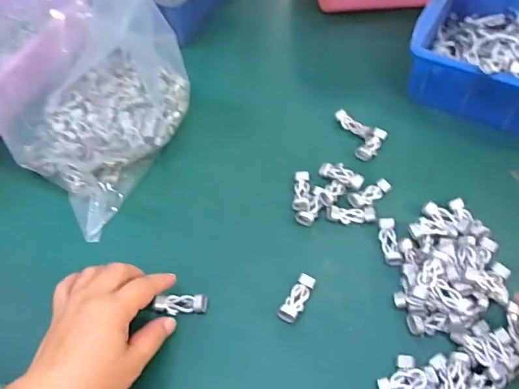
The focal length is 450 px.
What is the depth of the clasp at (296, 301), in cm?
38.7
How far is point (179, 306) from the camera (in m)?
0.384
